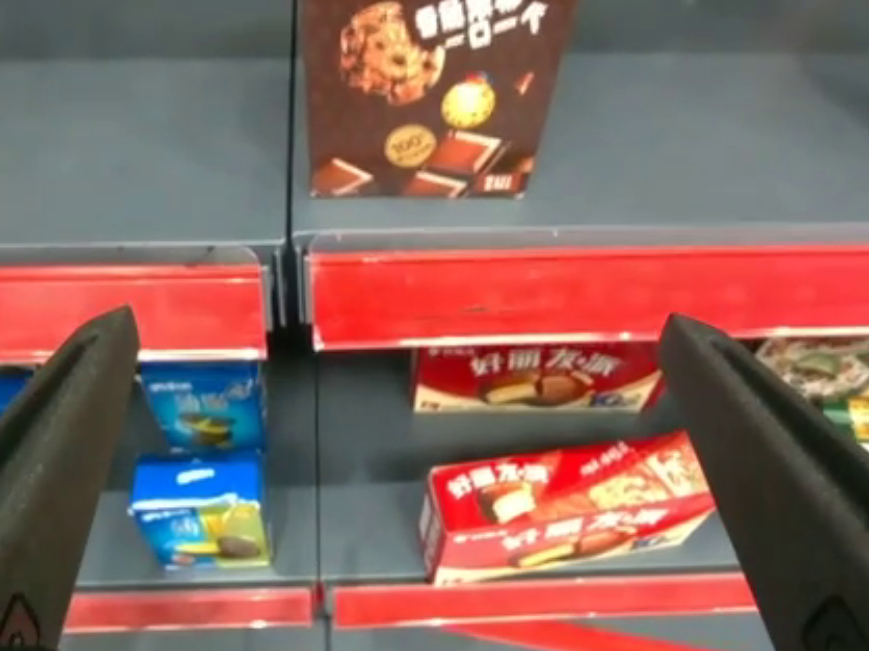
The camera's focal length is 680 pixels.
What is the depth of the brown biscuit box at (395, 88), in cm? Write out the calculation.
Real span ≈ 8.8 cm
Edges: (308, 88), (554, 88)
Span in the image = 554 − 308 = 246 px
Distance = focal length × real span ÷ span in the image = 680 × 8.8 ÷ 246 = 24.3 cm
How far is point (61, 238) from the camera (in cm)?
27.2
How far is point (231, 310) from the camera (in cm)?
27.4
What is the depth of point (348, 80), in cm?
23.8
